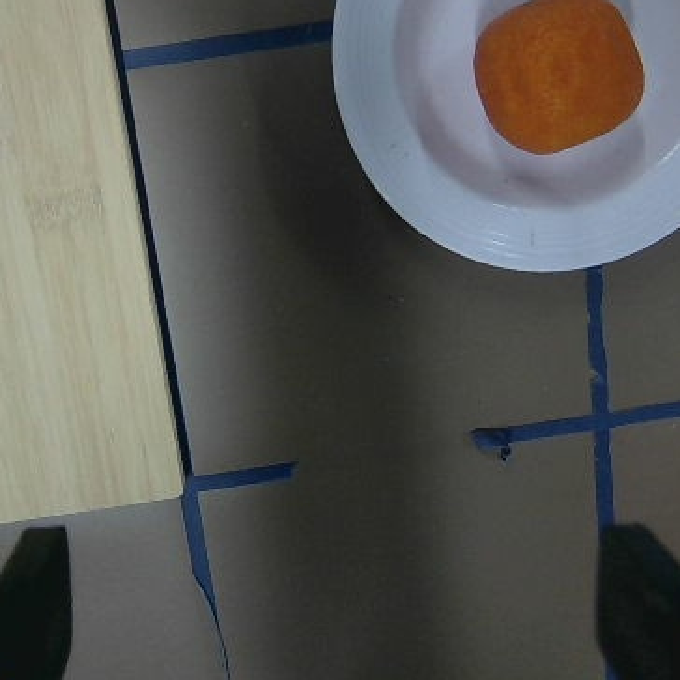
I need the width of the orange. I need it in centimeters.
7.2
How far is the orange from me, looking through this camera in centimeters?
38.7
